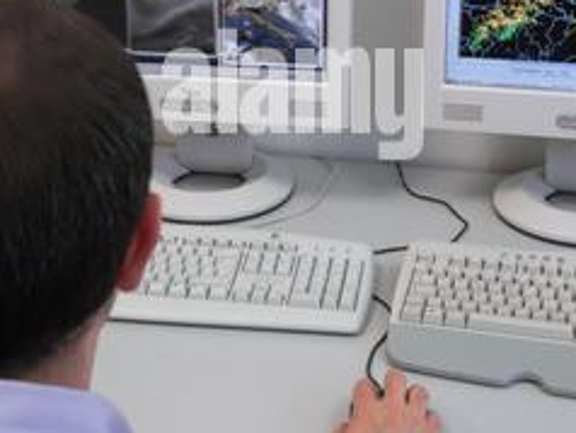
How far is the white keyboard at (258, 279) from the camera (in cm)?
123.2
